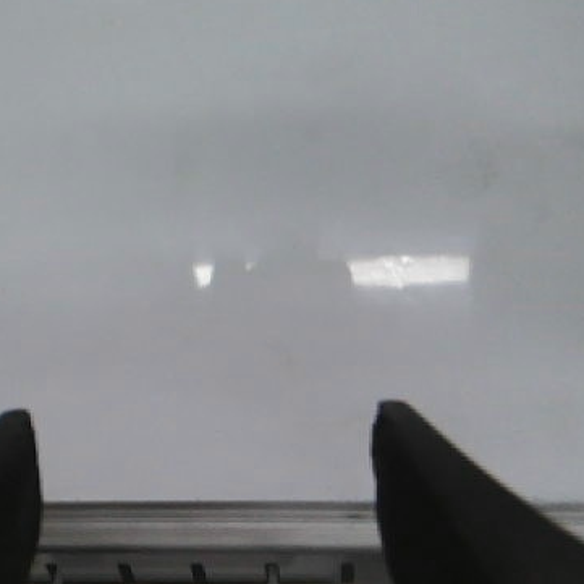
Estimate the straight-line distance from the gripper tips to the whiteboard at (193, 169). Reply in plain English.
Straight-line range from the fingertips to the whiteboard: 20.3 cm.
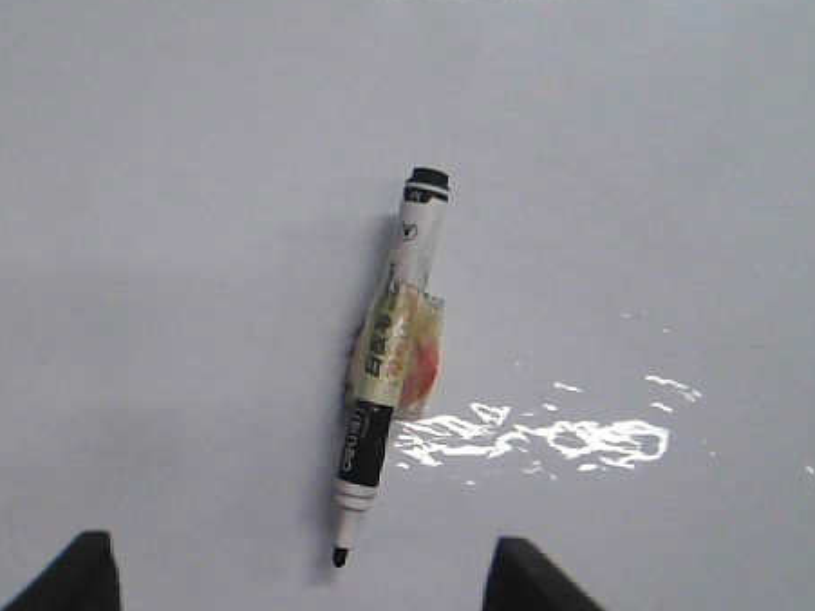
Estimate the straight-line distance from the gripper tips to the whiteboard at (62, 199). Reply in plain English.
Straight-line range from the fingertips to the whiteboard: 23.8 cm.
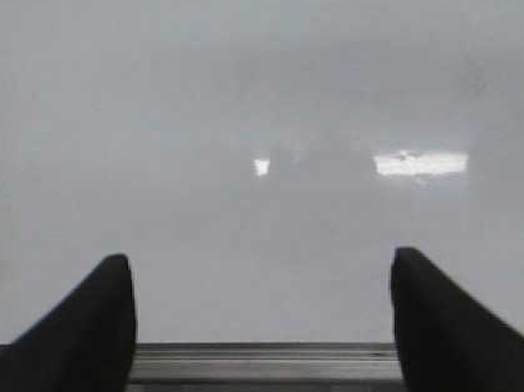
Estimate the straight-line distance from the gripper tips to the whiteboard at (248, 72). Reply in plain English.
Straight-line range from the fingertips to the whiteboard at (248, 72): 20.3 cm.
